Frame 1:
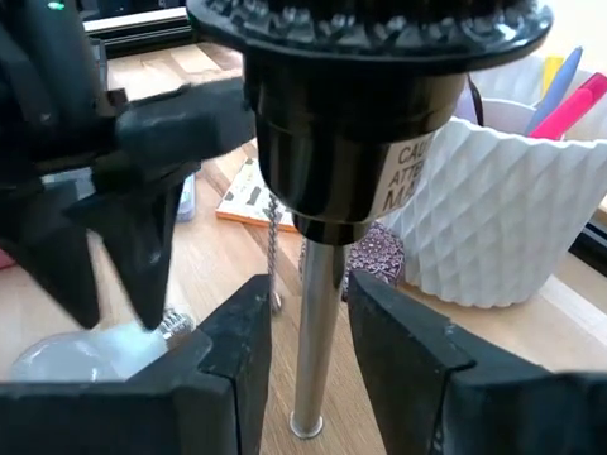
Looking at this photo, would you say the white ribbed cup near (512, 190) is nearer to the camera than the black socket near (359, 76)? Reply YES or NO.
NO

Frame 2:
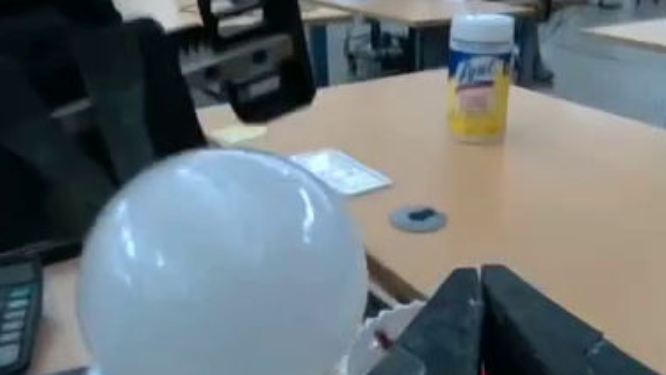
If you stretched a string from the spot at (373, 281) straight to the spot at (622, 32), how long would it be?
189.6 cm

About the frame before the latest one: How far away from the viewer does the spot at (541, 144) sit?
18.3 cm

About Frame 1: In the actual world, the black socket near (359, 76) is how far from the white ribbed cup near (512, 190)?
16.3 cm

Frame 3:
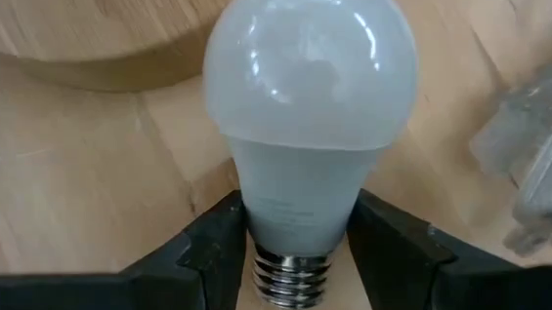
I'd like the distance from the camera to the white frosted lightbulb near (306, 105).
6.6 cm

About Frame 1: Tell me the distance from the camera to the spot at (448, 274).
24.6 cm

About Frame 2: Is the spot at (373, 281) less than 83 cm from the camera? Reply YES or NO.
YES

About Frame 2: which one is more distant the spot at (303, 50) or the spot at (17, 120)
The spot at (303, 50)

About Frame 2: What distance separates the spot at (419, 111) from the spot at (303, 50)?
93.0 cm

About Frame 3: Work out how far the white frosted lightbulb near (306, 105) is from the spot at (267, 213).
3.3 cm

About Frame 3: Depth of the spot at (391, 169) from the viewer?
12.1 cm

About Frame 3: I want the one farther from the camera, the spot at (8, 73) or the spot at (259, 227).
The spot at (8, 73)

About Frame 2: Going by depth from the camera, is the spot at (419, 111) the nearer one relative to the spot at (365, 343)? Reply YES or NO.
NO

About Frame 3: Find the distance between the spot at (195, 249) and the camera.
6.4 cm

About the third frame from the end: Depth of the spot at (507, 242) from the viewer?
22.2 cm

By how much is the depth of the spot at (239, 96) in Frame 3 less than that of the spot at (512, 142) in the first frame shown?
11.6 cm

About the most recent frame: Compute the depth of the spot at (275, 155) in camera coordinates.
7.2 cm

